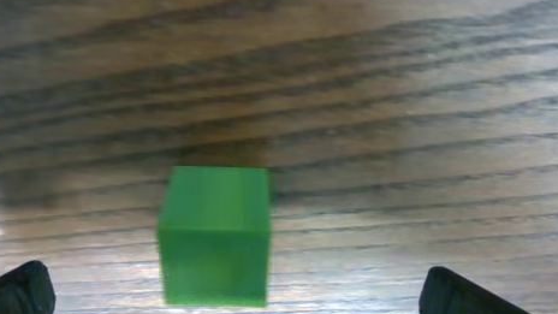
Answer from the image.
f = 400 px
<question>What would it take, sideways and vertically, for the arm to point at the green cube at pixel column 215, row 235?</question>
<answer>4mm to the left; 19mm up</answer>
<question>What's the distance to the green cube at pixel column 215, row 235 from the camera position?</question>
<answer>88mm</answer>
